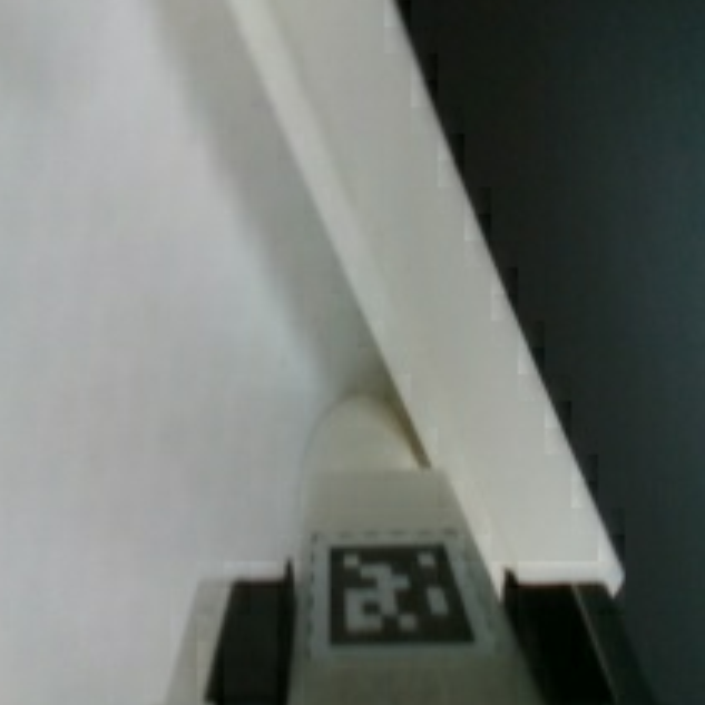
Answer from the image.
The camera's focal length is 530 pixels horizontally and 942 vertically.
Is the spot at [115, 365] out past 7.2 cm from the camera? -> Yes
What's the depth of the spot at [696, 238] in this frame? -> ~15.8 cm
How far is the spot at [432, 372] from where the picture was taken? -> ~12.7 cm
Work out how far the spot at [182, 329] is from the camera's viewpoint. -> ~14.1 cm
How far is the spot at [703, 85] from me, looking through this camera? -> ~15.3 cm
How far does the spot at [51, 492] lie from the point of view of this shot? -> ~14.2 cm
